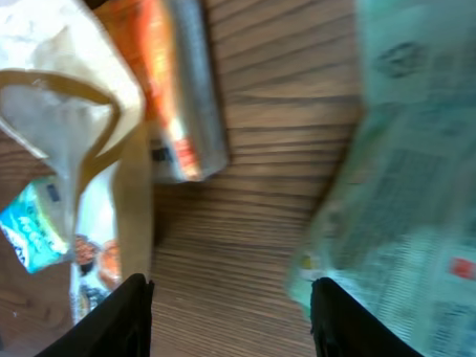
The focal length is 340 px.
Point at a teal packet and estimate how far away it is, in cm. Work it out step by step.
Pixel: (29, 219)
Edges: (22, 191), (54, 263)
Size in pixels = sqrt((54 - 22)**2 + (263 - 191)**2) = 79 px
True size ~ 5.6 cm
Depth = focal length * true size / size in pixels = 340 * 5.6 / 79 = 24.1 cm
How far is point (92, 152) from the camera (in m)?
0.12
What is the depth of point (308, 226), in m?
0.15
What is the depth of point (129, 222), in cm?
11.7
